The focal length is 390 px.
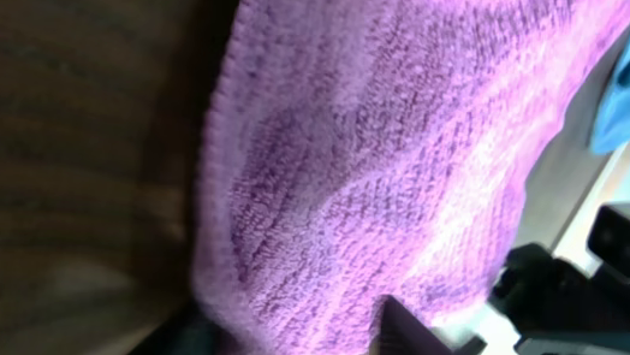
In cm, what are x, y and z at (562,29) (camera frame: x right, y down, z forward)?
(11.0, -6.6, 18.0)

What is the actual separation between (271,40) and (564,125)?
1.282 feet

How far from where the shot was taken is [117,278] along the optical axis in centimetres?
7.8

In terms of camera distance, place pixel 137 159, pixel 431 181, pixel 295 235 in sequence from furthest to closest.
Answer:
1. pixel 431 181
2. pixel 295 235
3. pixel 137 159

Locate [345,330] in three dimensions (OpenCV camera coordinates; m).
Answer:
(0.012, 0.062, 0.159)

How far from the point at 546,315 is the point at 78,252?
34.4 centimetres

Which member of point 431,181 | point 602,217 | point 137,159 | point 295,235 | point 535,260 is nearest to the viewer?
point 137,159

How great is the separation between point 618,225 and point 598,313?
0.203ft

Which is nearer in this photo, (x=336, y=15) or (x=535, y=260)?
(x=336, y=15)

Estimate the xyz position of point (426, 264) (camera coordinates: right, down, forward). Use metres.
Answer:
(0.056, 0.044, 0.201)

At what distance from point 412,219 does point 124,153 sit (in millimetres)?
113

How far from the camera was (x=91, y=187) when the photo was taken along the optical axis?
2.58 inches

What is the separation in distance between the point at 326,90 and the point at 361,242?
0.061 metres

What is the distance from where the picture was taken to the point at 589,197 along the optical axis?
4.037 ft

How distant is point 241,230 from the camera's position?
91mm

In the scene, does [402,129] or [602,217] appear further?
[602,217]

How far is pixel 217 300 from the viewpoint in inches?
3.67

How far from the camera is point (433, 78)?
0.389 ft

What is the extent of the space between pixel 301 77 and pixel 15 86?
0.052 metres

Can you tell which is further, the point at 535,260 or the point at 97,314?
the point at 535,260

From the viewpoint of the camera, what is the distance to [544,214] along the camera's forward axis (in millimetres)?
592

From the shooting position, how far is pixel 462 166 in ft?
0.545

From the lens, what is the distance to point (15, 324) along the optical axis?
0.066m
